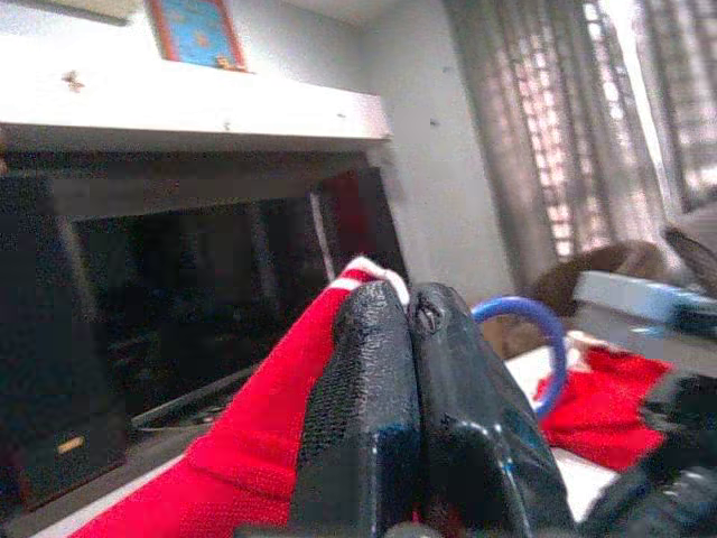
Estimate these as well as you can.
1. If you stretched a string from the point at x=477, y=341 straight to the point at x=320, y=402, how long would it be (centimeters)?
The distance is about 2.7 centimeters.
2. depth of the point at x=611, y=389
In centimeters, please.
Depth: 61.4 centimeters.
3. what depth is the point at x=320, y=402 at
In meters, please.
The camera is 0.063 meters from the point at x=320, y=402.
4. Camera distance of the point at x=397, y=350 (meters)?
0.069 meters.
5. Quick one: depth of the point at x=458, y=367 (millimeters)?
Roughly 65 millimeters from the viewpoint.
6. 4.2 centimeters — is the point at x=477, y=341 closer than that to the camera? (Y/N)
N
